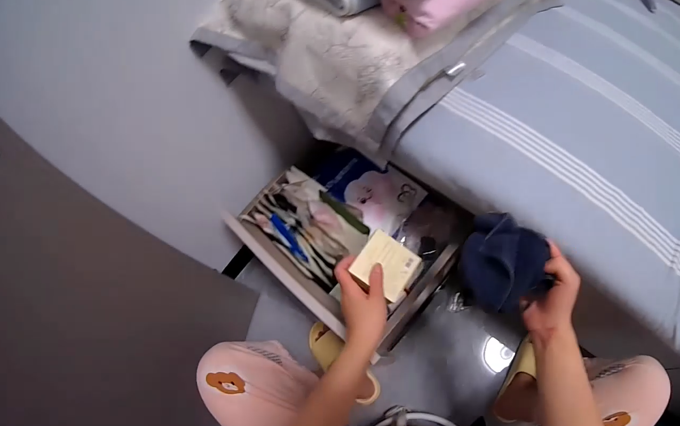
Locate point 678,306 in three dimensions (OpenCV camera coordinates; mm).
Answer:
(460, 124, 255)

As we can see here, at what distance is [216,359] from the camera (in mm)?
426

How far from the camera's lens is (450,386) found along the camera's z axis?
28.44 inches

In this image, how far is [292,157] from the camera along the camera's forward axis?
0.834 metres

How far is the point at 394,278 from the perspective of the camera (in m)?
0.473

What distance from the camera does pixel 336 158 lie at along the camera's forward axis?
32.16 inches

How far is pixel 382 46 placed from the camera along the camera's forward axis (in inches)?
15.57

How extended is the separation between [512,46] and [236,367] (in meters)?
0.738

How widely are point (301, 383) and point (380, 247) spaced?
255 millimetres

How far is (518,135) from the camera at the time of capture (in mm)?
437

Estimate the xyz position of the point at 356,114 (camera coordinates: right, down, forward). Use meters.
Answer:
(0.021, -0.143, 0.463)

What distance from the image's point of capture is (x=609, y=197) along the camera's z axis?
1.160 feet

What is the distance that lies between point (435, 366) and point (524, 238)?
1.990 feet

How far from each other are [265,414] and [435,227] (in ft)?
1.627

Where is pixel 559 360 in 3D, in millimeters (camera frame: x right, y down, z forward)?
(242, 167, 283)

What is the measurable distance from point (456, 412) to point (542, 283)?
0.554 metres

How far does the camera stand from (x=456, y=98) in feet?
1.614

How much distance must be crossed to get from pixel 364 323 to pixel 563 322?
25.8 centimetres
